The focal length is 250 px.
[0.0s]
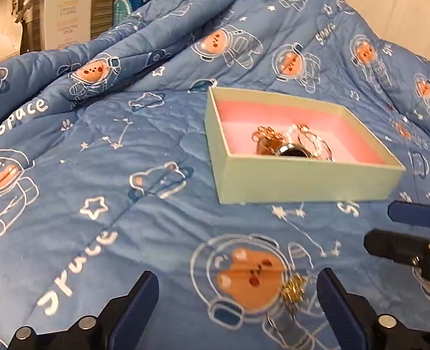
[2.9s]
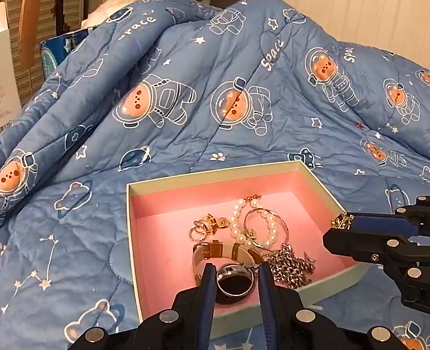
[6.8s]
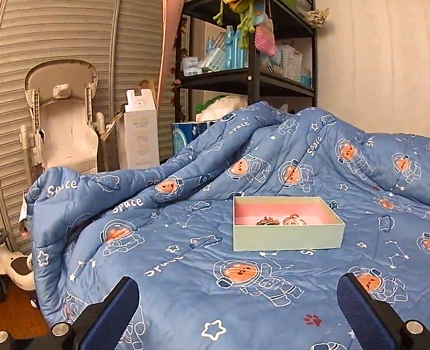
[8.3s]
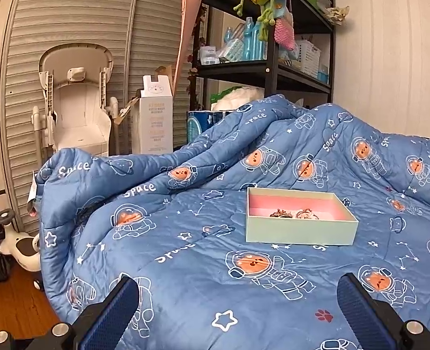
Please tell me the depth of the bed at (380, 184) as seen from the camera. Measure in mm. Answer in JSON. {"value_mm": 616}
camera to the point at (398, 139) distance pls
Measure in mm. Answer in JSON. {"value_mm": 657}
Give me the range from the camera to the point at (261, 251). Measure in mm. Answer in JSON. {"value_mm": 378}
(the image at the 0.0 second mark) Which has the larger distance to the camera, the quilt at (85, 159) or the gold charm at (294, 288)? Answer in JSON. {"value": "quilt"}
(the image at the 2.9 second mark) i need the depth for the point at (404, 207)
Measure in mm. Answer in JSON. {"value_mm": 134}
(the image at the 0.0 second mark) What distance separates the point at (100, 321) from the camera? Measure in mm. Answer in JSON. {"value_mm": 69}
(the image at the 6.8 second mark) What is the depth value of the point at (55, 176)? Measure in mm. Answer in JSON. {"value_mm": 442}
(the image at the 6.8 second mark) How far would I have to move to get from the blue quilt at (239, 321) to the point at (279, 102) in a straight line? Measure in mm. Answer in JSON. {"value_mm": 1696}
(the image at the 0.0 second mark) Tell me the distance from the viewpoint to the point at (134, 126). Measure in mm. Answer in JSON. {"value_mm": 278}
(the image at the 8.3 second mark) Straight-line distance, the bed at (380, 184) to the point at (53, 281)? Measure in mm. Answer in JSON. {"value_mm": 845}
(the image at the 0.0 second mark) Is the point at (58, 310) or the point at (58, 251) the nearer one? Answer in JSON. {"value": "point at (58, 310)"}
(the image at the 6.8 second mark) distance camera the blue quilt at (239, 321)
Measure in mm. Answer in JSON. {"value_mm": 239}
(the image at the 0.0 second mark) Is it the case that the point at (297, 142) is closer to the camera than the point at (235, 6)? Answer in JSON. {"value": true}
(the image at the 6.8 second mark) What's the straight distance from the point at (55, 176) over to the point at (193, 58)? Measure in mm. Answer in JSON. {"value_mm": 969}
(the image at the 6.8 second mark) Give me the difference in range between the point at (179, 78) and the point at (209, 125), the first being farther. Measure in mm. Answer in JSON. {"value_mm": 328}
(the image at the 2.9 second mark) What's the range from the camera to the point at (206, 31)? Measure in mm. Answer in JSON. {"value_mm": 325}
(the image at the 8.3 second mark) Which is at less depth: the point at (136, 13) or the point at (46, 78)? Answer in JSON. {"value": "point at (46, 78)"}
